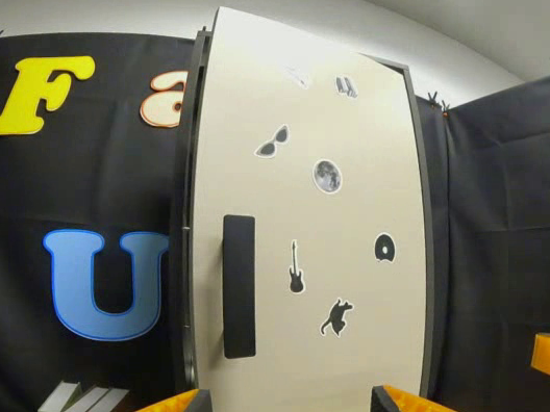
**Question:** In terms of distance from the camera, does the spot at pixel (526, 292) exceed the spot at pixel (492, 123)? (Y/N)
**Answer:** N.

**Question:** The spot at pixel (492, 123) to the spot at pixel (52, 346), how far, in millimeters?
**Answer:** 1698 millimetres.

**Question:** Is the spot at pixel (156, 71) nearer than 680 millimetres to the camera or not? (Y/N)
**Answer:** N.

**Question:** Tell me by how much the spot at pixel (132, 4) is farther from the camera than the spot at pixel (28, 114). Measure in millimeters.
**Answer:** 262 millimetres.

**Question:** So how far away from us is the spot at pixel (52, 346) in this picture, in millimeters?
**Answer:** 644 millimetres.

